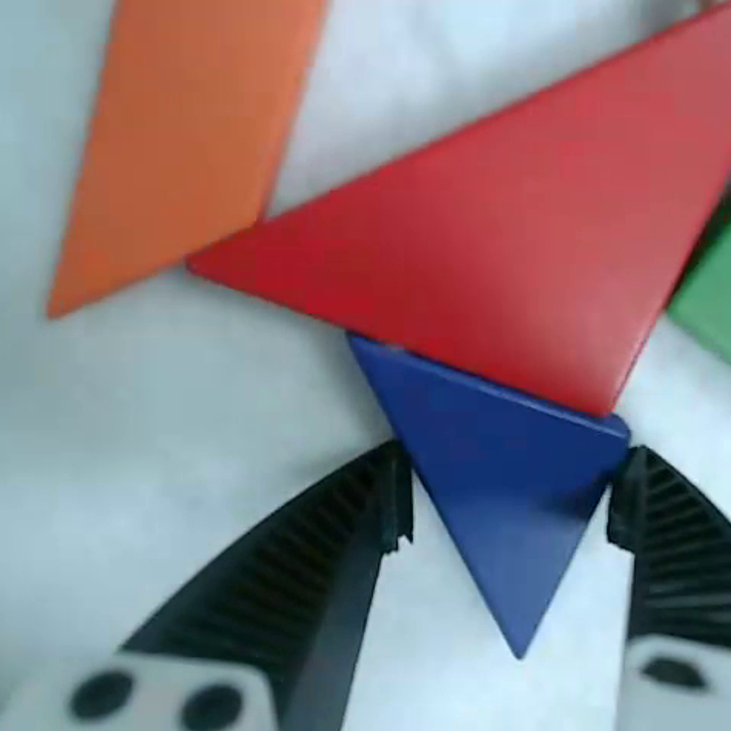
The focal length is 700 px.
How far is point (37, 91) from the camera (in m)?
0.10
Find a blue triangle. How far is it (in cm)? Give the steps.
Position in the image: (512, 466)
Edges: (432, 497), (584, 416)
Apparent size = sqrt((584 - 432)^2 + (497 - 416)^2) = 172 px
Actual size: about 2.8 cm
Distance from the camera = focal length * actual size / apparent size = 700 * 2.8 / 172 = 11.4 cm
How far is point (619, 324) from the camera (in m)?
0.11
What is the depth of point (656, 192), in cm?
10.1
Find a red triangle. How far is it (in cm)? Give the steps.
Position in the image: (515, 254)
Edges: (495, 115), (622, 383)
Apparent size = sqrt((622 - 495)^2 + (383 - 115)^2) = 297 px
Actual size: about 4.5 cm
Distance from the camera = focal length * actual size / apparent size = 700 * 4.5 / 297 = 10.6 cm
